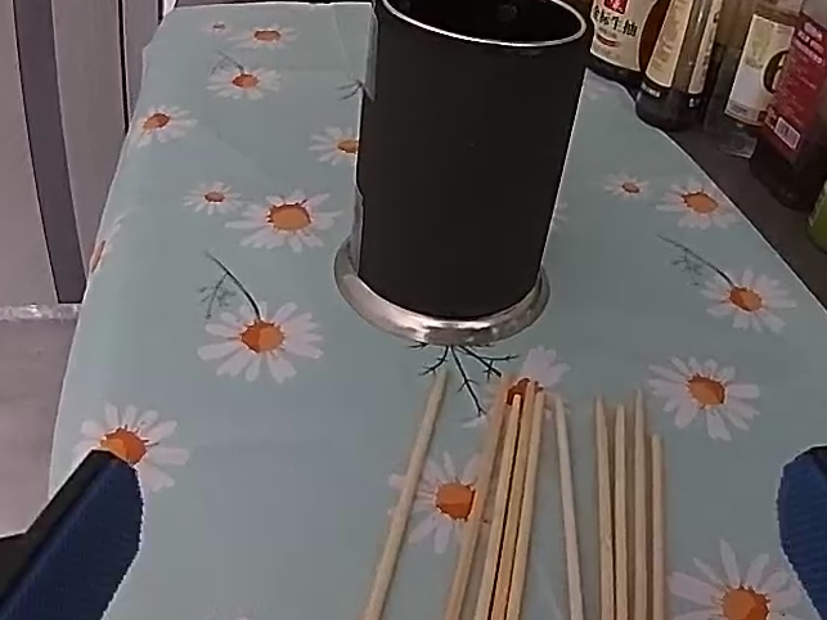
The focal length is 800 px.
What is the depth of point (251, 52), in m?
0.678
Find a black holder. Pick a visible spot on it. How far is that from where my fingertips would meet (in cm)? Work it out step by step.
Where the fingertips would meet: at (465, 444), depth ≈ 13.1 cm
Black holder: at (468, 162), depth ≈ 35.8 cm
Ahead = object depth - fingertip depth = 35.8 - 13.1 = 22.7 cm
Right of the fingertips ≈ 0.1 cm
Down from the fingertips ≈ -6.8 cm
Straight-line distance = sqrt(ahead^2 + right^2 + down^2) = sqrt(22.7^2 + 0.1^2 + (-6.8)^2) = 23.7 cm
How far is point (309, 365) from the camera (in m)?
0.381
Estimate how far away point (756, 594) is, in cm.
30.1
